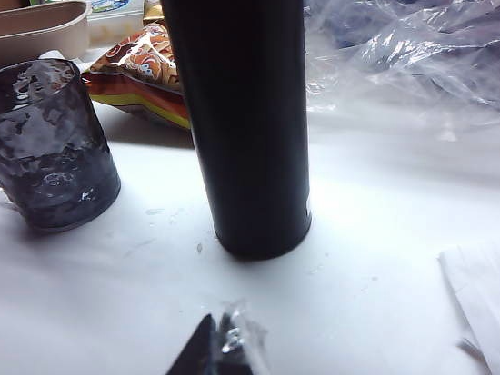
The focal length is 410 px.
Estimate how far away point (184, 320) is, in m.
0.227
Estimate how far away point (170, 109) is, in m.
0.358
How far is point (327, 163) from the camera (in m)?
0.320
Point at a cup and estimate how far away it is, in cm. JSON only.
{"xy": [32, 130], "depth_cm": 24.7}
